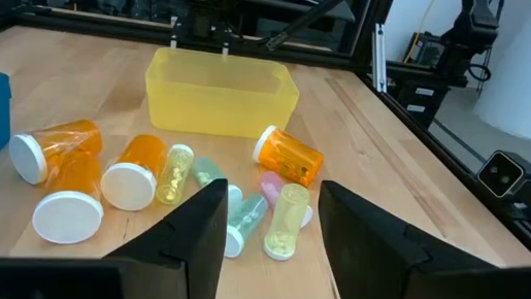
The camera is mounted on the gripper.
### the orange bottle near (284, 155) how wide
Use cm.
4.1 centimeters

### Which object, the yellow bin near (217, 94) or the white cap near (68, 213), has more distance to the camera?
The yellow bin

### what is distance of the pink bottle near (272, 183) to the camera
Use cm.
34.7 centimeters

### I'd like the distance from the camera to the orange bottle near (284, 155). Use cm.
36.2 centimeters

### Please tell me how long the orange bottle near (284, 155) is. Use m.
0.071 meters

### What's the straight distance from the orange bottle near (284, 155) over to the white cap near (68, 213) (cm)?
21.3 centimeters

